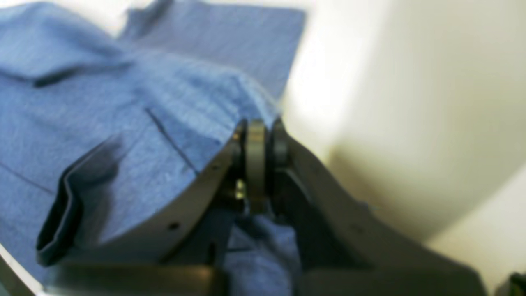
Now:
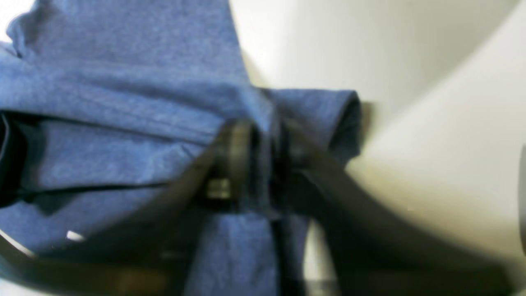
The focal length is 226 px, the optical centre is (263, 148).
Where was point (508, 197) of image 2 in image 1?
out of view
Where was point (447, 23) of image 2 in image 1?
[446, 189]
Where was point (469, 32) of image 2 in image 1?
[464, 199]
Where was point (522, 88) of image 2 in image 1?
[505, 248]
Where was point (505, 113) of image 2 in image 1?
[493, 266]
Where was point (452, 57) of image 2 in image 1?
[450, 215]
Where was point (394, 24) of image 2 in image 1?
[406, 182]
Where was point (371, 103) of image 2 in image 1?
hidden
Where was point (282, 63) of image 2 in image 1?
hidden
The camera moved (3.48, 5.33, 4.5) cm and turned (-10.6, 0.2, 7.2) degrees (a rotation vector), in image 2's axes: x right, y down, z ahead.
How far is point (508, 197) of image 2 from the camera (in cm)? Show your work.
Same point in image 1: out of view, so can't triangulate
Depth ≈ 13.2 cm
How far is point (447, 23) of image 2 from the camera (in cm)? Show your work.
Same point in image 1: (446, 189)
Lens distortion: small
Without the rotation = (446, 189) rotated by (10.6, -0.2, -7.2) degrees = (444, 124)
Parallax in y = 124 - 23 = 101 px
Pixels from centre = 124 - 148 = -24 px
Depth = (focal length · move down - pixels from centre · move ahead) / parallax = (226 · 5.33 - (-24) · 4.5) / 101 = (1204.58 - (-108)) / 101 = 1312.58 / 101 = 13.0 cm
